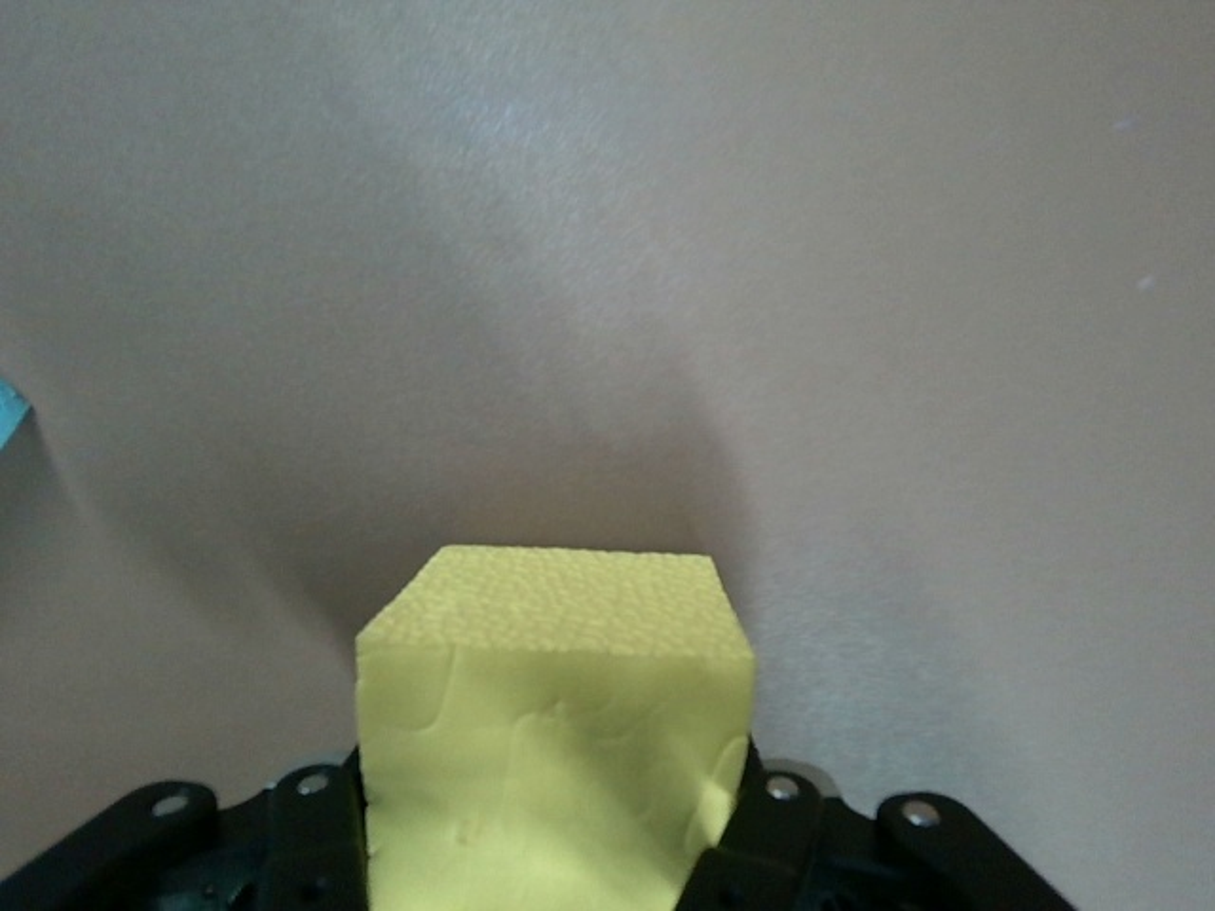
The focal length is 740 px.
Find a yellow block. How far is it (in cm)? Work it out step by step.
Pixel: (555, 697)
Endpoints: (359, 728), (748, 728)
Size in the image = 748 - 359 = 389 px
True size: about 6.0 cm
Depth = focal length * true size / size in the image = 740 * 6.0 / 389 = 11.4 cm
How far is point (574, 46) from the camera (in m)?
0.154
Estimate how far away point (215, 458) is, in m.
0.166
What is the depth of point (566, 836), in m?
0.115
